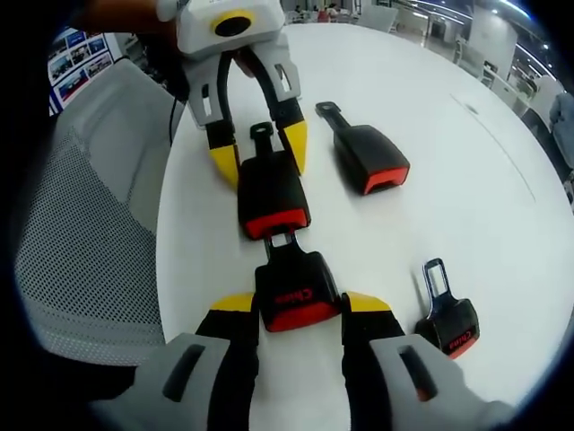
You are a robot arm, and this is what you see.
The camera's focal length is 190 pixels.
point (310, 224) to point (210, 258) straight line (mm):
88
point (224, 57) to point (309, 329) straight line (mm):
216
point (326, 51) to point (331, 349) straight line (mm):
654
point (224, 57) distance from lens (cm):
11
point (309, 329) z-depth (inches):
4
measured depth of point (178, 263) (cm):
14
